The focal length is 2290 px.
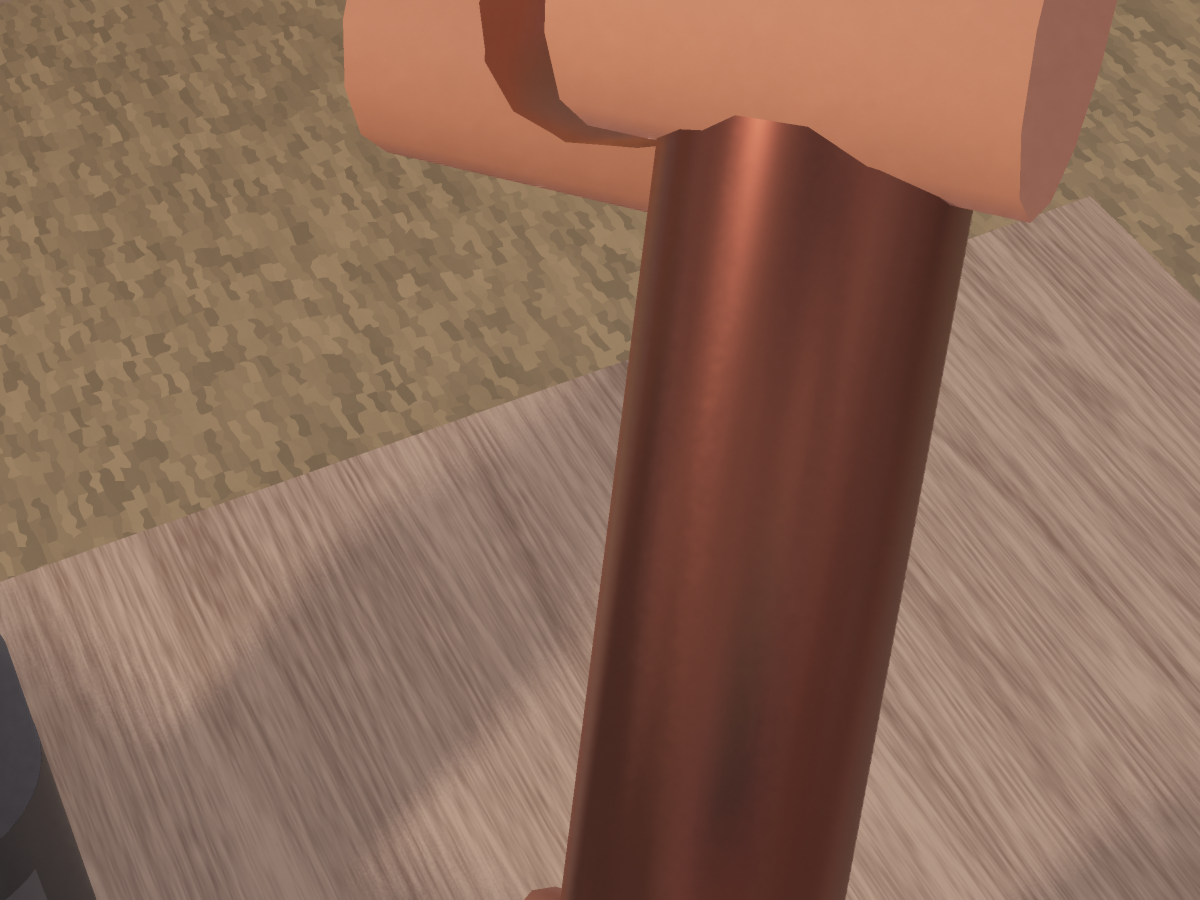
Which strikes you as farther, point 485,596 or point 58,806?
point 485,596

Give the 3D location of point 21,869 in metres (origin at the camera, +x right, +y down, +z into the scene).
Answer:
(-0.162, 0.118, 0.641)

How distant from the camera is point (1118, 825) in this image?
794mm

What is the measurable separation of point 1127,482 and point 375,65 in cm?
43.4

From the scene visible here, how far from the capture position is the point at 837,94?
16.09 inches

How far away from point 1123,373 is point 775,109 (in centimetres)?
56.9

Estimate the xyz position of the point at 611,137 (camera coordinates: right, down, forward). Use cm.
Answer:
(0.3, -7.5, 54.6)

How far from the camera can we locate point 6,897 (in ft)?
2.10

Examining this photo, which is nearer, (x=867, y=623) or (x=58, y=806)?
(x=867, y=623)

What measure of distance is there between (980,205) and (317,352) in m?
2.00

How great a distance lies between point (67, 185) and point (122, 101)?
0.16m

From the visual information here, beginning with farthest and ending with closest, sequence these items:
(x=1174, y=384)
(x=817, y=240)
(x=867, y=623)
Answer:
(x=1174, y=384) → (x=867, y=623) → (x=817, y=240)

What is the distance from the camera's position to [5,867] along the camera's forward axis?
635 millimetres

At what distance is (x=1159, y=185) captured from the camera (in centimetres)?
252.9

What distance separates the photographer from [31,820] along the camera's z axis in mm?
640

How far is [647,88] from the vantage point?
42.8 centimetres

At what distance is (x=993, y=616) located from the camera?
86.5cm

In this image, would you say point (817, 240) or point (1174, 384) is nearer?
point (817, 240)

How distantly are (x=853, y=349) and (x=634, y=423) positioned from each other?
0.173 ft

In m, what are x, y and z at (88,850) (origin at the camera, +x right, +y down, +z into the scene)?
(-0.181, 0.141, 0.807)

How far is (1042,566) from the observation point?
0.88 m

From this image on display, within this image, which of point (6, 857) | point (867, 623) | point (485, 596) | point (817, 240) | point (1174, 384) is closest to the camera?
point (817, 240)

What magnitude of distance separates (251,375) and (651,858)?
1.93m
